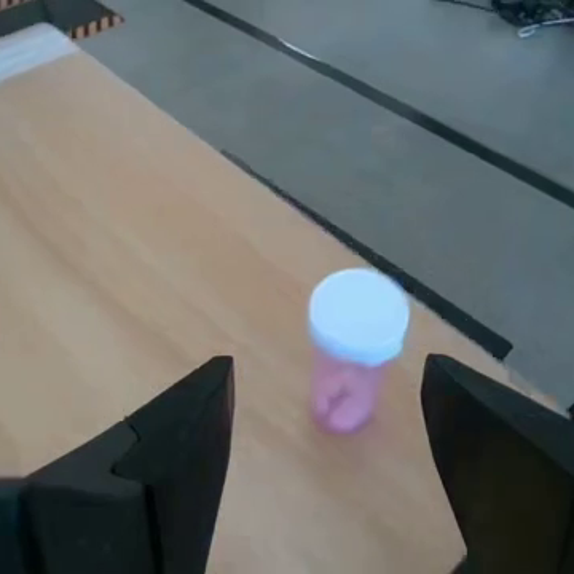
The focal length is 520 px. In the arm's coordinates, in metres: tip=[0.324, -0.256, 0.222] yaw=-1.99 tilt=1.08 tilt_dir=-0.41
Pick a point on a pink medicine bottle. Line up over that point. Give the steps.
Pink medicine bottle: at (353, 362)
Where the gripper would land: (319, 508)
Gap right in the picture ≈ 0.008 m
Gap up in the picture ≈ 0.019 m
Picture right, in the arm's axes = (cos(yaw), sin(yaw)) = (cos(-1.99), sin(-1.99)) = (-0.407, -0.913)
Picture up, in the arm's axes = (-sin(yaw), cos(yaw)) = (0.913, -0.407)
Move = gap right * picture right + gap up * picture up = 0.008 * (-0.407, -0.913) + 0.019 * (0.913, -0.407) = (0.014, -0.015) m
New position = tip + move = (0.324, -0.256) + (0.014, -0.015) = (0.338, -0.271) m
Length of the move = sqrt(0.014^2 + (-0.015)^2) = 0.021 m
Lined up before the move (within 0.02 m)? 0.021 >= 0.02, so no
